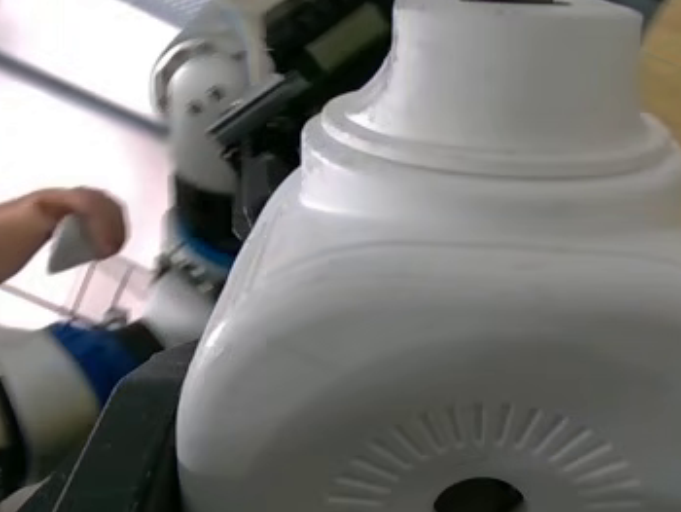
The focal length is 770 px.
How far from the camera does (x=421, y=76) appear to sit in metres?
0.066

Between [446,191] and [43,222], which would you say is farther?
[43,222]

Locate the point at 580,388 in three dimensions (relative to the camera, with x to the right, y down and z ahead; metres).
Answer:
(0.020, 0.011, 0.062)

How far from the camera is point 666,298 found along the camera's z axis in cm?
6.0

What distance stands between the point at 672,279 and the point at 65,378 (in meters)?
0.320

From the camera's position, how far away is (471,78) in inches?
2.48

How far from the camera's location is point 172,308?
14.12 inches

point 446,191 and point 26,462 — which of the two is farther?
point 26,462

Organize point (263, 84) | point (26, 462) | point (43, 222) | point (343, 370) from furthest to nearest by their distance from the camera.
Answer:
1. point (43, 222)
2. point (26, 462)
3. point (263, 84)
4. point (343, 370)

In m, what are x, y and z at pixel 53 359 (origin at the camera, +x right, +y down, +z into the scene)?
(-0.127, 0.046, 0.346)

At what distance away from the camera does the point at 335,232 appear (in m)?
0.066

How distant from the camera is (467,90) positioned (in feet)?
0.209

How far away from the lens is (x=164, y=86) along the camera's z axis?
312 mm

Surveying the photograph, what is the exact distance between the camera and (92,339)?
36.2 cm

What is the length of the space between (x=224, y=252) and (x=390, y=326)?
277mm

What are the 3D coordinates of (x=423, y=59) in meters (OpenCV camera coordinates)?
(0.007, -0.017, 0.065)

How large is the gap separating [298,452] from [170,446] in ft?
0.050

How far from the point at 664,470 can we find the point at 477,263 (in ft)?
0.081

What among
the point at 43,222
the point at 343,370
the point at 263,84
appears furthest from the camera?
the point at 43,222

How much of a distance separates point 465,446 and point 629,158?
2.9 centimetres

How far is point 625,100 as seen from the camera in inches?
2.57

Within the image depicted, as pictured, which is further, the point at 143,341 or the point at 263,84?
the point at 143,341

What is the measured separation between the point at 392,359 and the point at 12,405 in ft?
0.990
